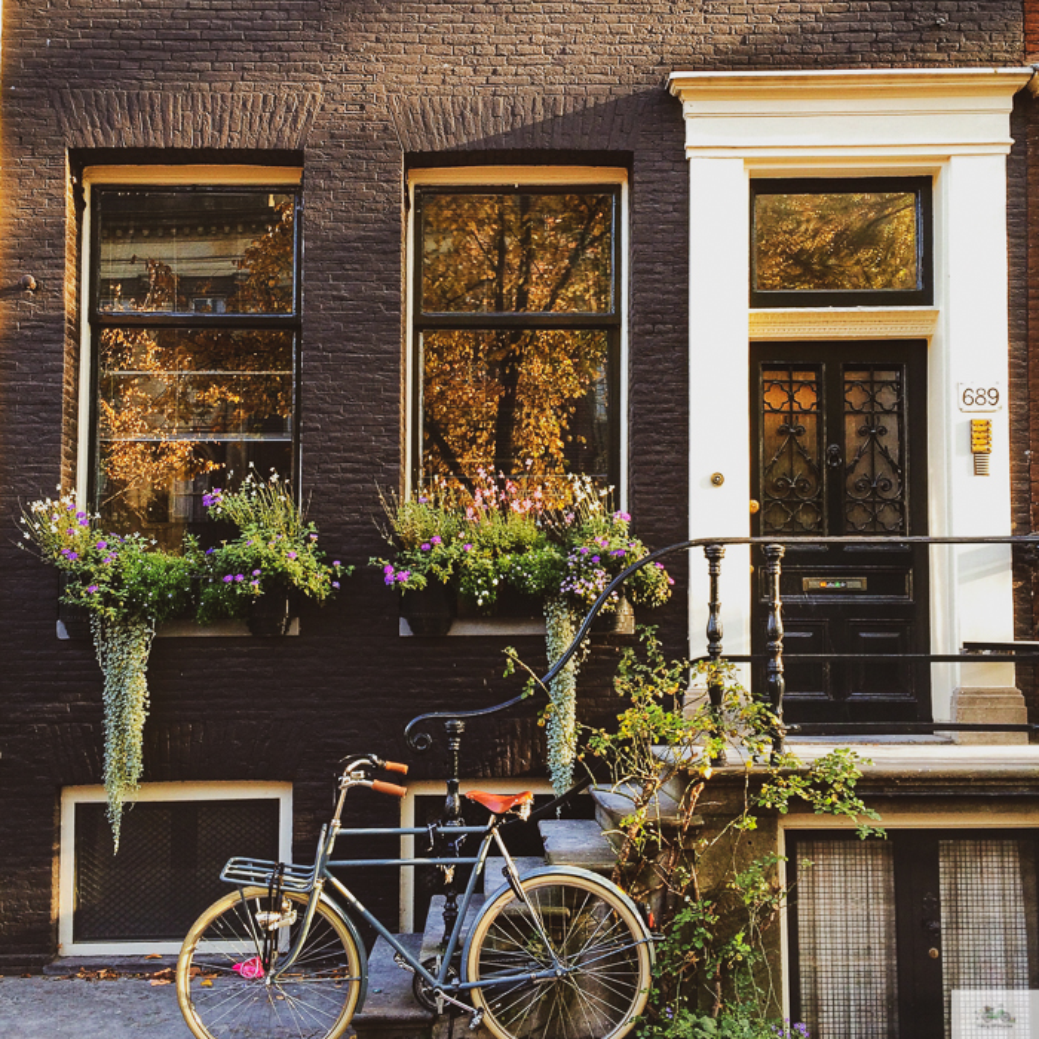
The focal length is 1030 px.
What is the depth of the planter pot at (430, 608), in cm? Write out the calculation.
Opposite edges: (432, 579), (432, 636)
Physical span ≈ 32.6 cm
Apparent span = 636 - 579 = 57 px
Depth = focal length * physical span / apparent span = 1030 * 32.6 / 57 = 589.1 cm
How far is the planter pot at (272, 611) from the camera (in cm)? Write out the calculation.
Opposite edges: (269, 589), (269, 636)
Physical span ≈ 26.2 cm
Apparent span = 636 - 589 = 47 px
Depth = focal length * physical span / apparent span = 1030 * 26.2 / 47 = 574.2 cm
